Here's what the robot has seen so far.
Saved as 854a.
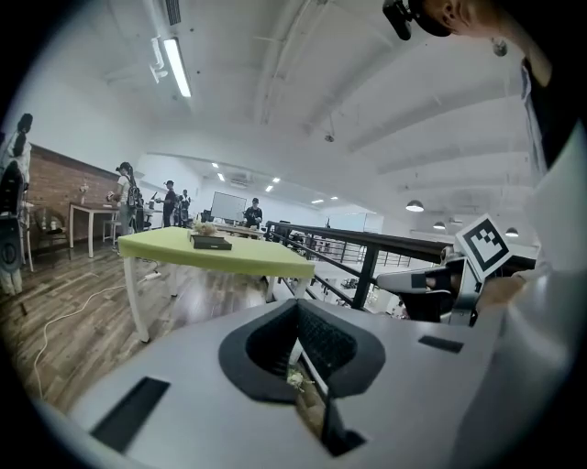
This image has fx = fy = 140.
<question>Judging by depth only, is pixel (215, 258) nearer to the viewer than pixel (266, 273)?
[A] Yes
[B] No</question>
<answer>[A] Yes</answer>
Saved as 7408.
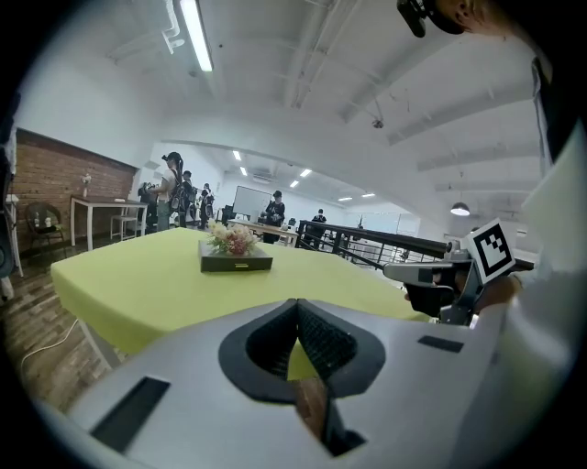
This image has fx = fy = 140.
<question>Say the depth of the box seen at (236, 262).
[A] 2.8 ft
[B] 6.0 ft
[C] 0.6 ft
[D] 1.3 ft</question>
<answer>[D] 1.3 ft</answer>
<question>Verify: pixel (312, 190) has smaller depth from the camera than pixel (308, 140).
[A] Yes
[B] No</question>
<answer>[B] No</answer>
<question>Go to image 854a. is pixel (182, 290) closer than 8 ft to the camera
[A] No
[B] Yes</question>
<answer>[B] Yes</answer>
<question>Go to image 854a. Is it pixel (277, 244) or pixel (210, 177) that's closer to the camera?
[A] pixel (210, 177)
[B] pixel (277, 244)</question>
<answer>[B] pixel (277, 244)</answer>
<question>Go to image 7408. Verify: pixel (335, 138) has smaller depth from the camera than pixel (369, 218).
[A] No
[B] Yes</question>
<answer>[B] Yes</answer>
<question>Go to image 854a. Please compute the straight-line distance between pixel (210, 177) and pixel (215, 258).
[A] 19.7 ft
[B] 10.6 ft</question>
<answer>[A] 19.7 ft</answer>
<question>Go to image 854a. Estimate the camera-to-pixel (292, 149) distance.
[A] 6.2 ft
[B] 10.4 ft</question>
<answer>[B] 10.4 ft</answer>
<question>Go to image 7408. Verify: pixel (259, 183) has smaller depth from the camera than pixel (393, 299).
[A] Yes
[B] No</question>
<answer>[B] No</answer>
